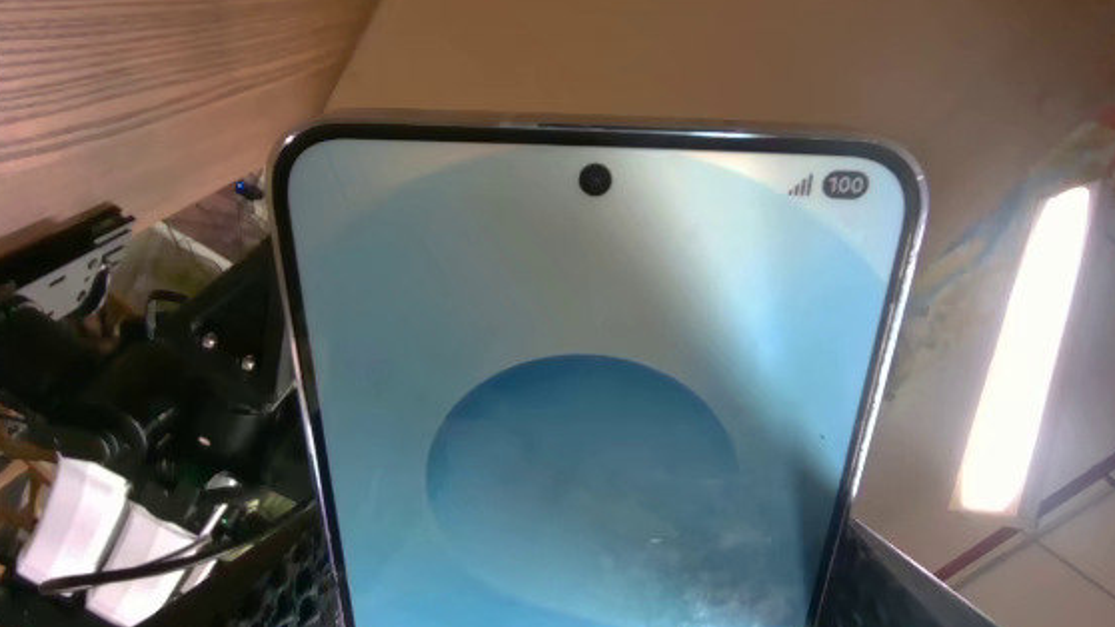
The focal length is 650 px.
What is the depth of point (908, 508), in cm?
249.4
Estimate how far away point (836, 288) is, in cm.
7.3
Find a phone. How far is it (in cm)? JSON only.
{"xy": [594, 302], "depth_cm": 7.4}
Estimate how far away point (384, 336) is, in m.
0.076
